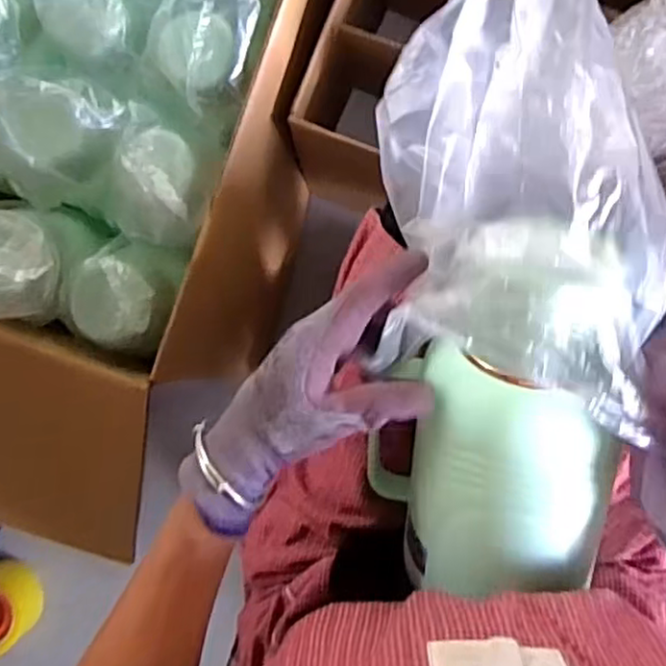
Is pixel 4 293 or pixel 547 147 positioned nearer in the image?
pixel 547 147

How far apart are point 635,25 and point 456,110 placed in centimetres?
34.5

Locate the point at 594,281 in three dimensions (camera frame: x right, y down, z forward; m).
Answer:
(0.129, -0.026, 0.330)

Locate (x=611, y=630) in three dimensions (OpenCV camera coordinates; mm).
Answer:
(141, 148, 356)

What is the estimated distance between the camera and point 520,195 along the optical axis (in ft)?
1.104

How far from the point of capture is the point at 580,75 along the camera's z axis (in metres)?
0.326

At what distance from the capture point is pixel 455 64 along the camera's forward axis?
15.76 inches

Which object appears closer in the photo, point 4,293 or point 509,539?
point 509,539

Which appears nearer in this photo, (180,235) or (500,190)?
(500,190)

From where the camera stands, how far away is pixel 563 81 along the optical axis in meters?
0.321

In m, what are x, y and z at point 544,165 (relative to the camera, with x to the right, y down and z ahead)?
(0.104, -0.082, 0.324)

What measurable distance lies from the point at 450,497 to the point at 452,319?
12.9 cm

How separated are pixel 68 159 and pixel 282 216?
0.241 m

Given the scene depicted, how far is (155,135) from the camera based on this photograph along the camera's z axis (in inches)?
25.73

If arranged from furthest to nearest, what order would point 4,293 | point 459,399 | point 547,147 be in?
point 4,293 → point 459,399 → point 547,147

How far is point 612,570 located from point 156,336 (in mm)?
450

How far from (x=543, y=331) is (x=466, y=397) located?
0.214 ft

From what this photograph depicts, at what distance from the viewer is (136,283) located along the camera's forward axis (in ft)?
2.133

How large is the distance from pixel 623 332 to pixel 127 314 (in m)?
0.457

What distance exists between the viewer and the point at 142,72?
2.282 feet

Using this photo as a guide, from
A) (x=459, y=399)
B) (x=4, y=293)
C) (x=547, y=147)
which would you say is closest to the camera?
(x=547, y=147)

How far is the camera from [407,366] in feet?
1.397

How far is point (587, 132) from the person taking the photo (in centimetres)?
32.5
